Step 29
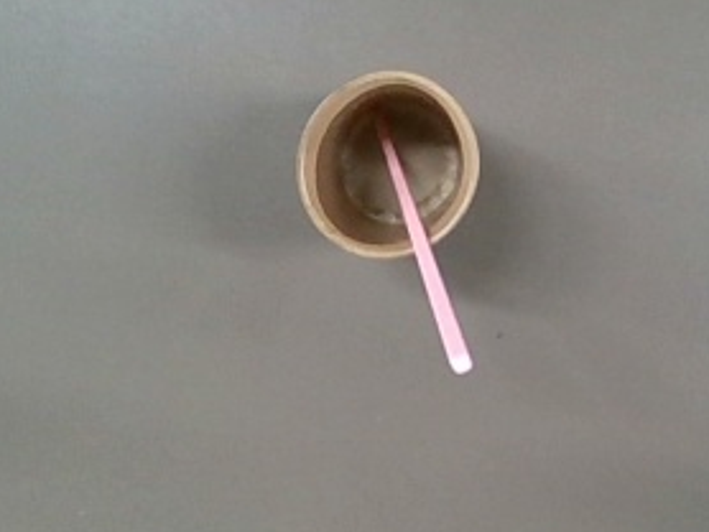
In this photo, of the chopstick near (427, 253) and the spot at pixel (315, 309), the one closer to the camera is the chopstick near (427, 253).
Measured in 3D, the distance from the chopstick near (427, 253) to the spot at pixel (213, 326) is 20 centimeters.
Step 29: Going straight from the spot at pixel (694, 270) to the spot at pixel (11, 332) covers 40 centimeters.
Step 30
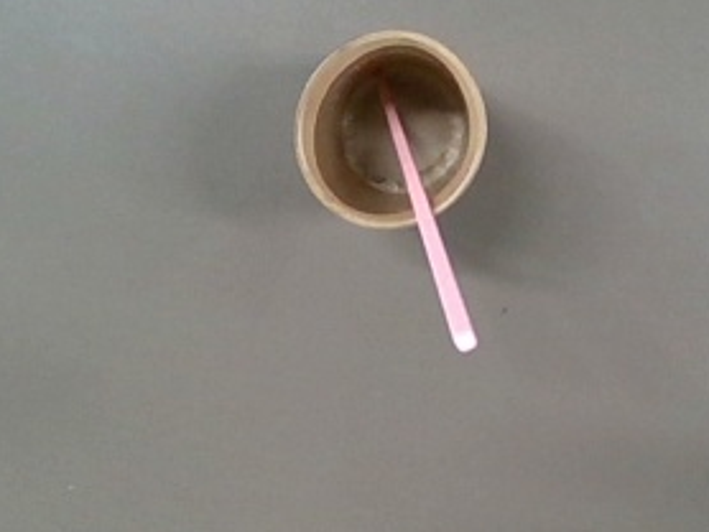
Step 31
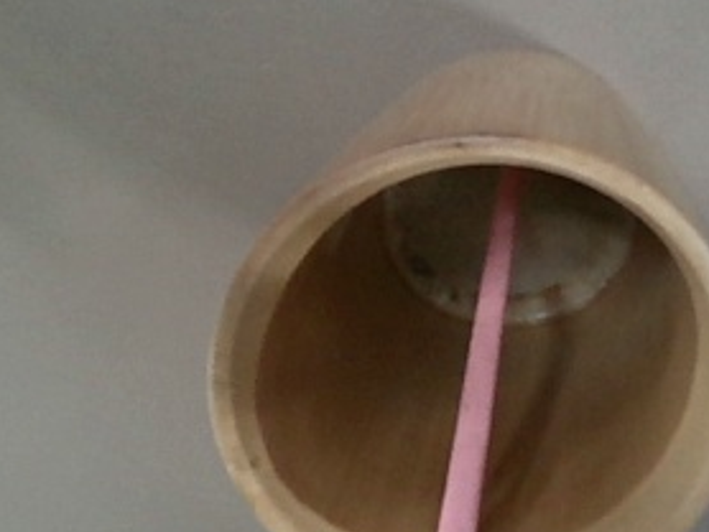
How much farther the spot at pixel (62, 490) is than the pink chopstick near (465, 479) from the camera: 16 centimeters.
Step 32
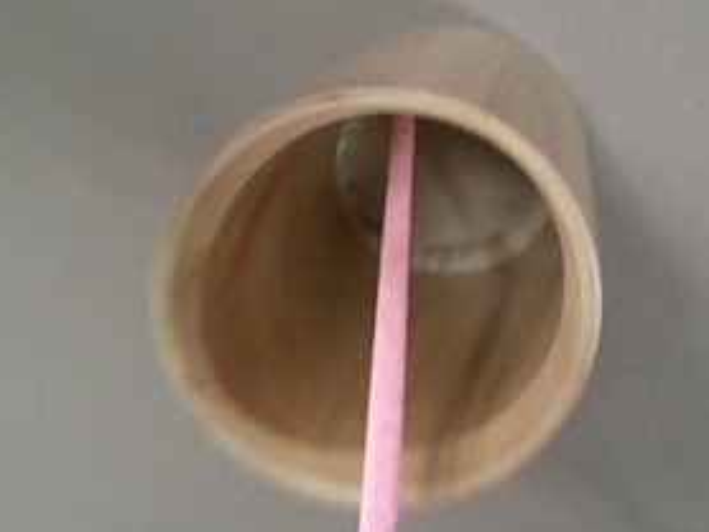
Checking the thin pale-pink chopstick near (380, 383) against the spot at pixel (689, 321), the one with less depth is the thin pale-pink chopstick near (380, 383).
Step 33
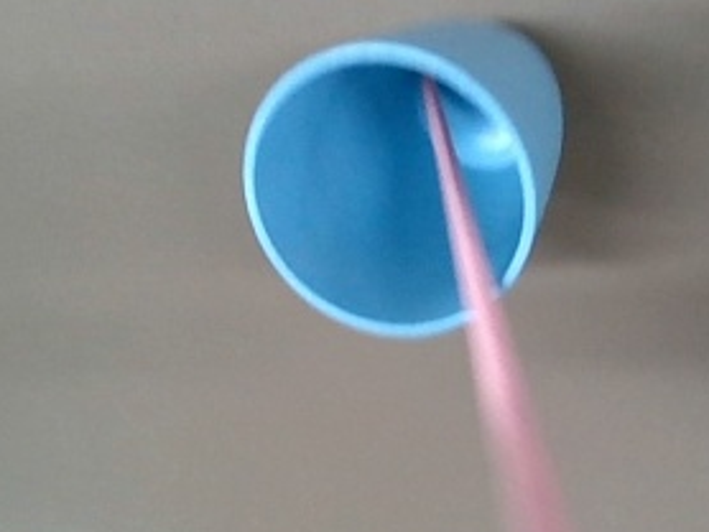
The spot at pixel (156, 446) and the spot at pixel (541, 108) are 27 centimeters apart.
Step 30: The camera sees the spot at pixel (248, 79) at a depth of 55 centimeters.
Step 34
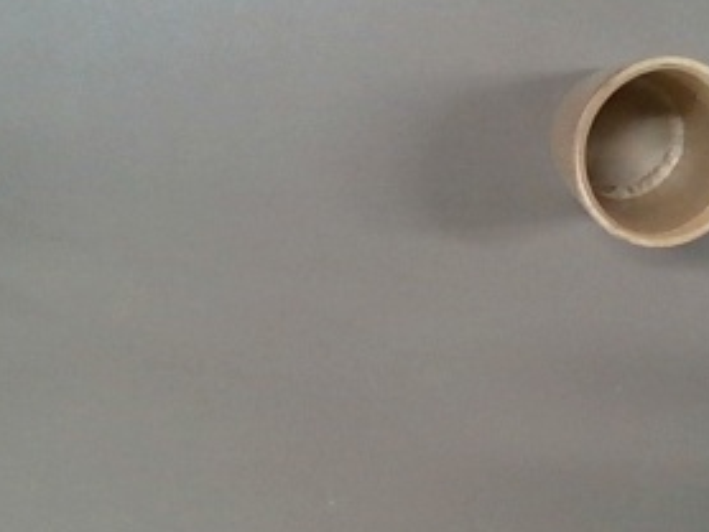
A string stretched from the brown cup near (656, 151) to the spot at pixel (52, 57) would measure 35 centimeters.
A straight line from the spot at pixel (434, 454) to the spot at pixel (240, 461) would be 12 centimeters long.
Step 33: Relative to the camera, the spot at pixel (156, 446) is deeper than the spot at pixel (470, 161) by 11 centimeters.
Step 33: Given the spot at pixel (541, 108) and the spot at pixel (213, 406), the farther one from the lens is the spot at pixel (213, 406).
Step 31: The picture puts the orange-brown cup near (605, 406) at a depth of 20 centimeters.
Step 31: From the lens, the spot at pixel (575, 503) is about 17 centimeters away.
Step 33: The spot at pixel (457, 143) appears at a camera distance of 35 centimeters.
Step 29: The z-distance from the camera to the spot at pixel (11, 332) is 60 centimeters.
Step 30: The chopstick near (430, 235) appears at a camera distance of 40 centimeters.
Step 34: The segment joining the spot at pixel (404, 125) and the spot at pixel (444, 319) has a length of 12 centimeters.
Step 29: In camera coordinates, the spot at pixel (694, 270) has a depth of 55 centimeters.
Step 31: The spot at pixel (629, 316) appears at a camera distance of 23 centimeters.
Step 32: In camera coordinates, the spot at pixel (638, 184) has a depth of 29 centimeters.
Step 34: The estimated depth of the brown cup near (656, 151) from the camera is 54 centimeters.
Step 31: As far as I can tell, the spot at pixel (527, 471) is 19 centimeters from the camera.
